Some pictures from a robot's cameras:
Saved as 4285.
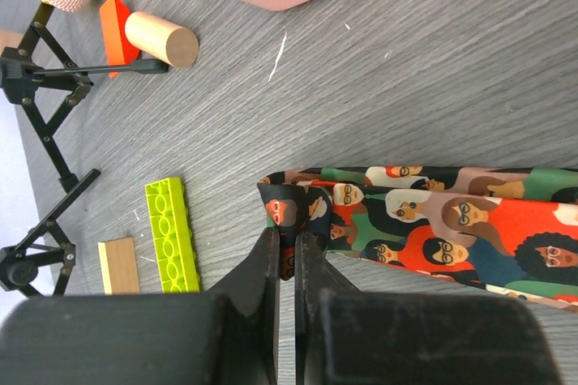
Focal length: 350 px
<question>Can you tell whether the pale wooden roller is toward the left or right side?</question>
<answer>left</answer>
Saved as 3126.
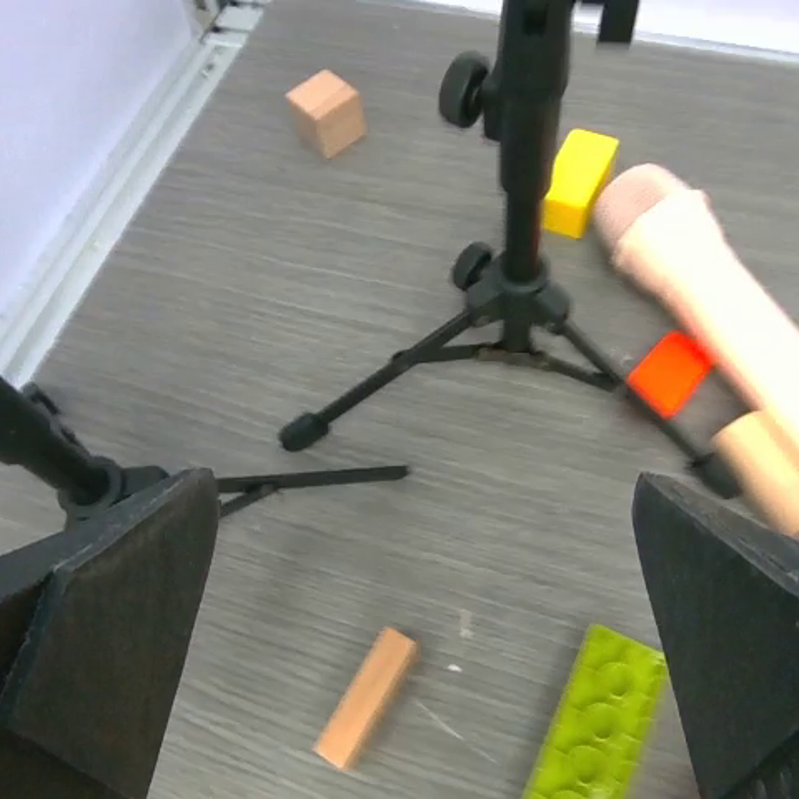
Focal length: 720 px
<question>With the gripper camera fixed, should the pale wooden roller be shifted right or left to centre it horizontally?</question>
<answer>left</answer>
